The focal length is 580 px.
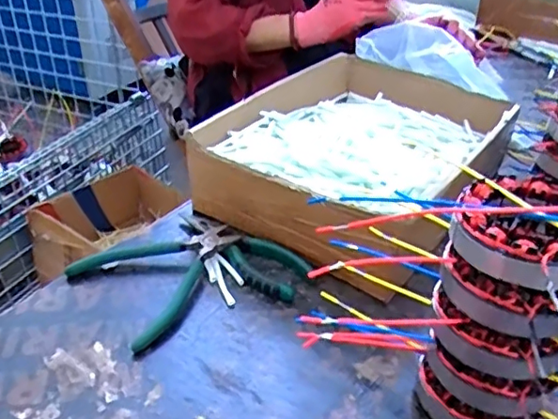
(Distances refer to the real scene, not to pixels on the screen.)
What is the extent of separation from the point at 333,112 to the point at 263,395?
1.287ft

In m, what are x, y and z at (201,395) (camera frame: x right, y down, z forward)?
(-0.056, 0.133, 0.418)

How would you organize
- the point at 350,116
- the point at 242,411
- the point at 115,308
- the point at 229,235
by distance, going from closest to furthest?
the point at 242,411
the point at 115,308
the point at 229,235
the point at 350,116

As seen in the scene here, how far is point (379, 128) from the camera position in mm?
660

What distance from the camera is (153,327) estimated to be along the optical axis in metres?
0.472

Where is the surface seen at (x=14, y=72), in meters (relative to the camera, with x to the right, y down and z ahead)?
(-0.675, -0.349, 1.487)

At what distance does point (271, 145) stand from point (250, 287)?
0.476 ft

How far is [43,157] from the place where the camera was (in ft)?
3.777

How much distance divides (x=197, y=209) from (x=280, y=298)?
151mm

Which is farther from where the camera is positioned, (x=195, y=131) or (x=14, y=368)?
(x=195, y=131)

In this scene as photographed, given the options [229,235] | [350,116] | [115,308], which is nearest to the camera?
[115,308]

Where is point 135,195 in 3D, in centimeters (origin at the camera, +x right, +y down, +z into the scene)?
(-30.7, -2.9, 125.0)

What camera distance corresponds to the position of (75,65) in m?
1.415

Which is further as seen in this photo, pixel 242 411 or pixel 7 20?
pixel 7 20

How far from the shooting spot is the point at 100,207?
3.939 ft

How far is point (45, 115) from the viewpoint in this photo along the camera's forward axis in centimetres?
149.7

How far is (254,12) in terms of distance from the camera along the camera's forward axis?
3.116ft

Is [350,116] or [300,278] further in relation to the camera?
[350,116]

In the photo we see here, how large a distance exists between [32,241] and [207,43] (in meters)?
0.483

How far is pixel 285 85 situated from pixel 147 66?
49.9cm

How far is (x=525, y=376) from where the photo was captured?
0.349 metres

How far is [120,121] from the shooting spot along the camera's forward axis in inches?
50.48

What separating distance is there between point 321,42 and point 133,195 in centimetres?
53.6
